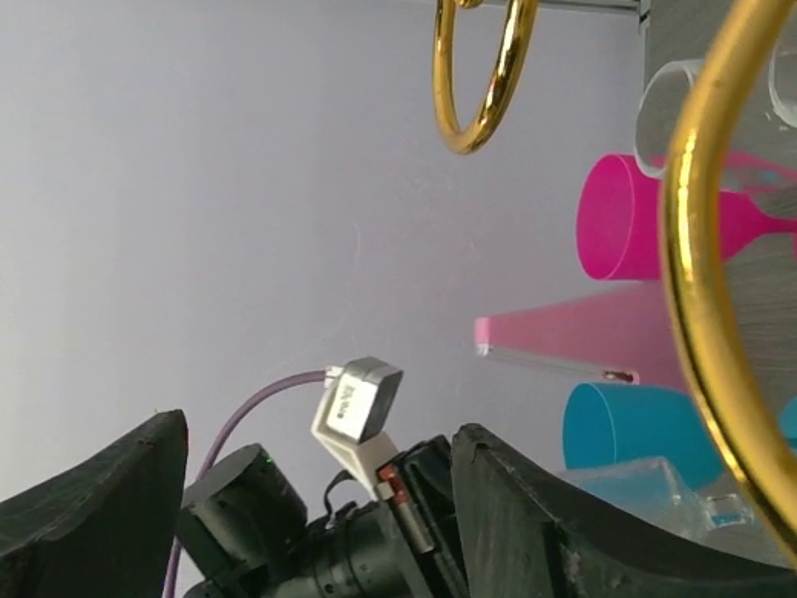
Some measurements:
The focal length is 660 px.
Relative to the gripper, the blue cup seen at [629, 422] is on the right.
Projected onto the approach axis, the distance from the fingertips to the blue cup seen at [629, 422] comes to 5.9 in.
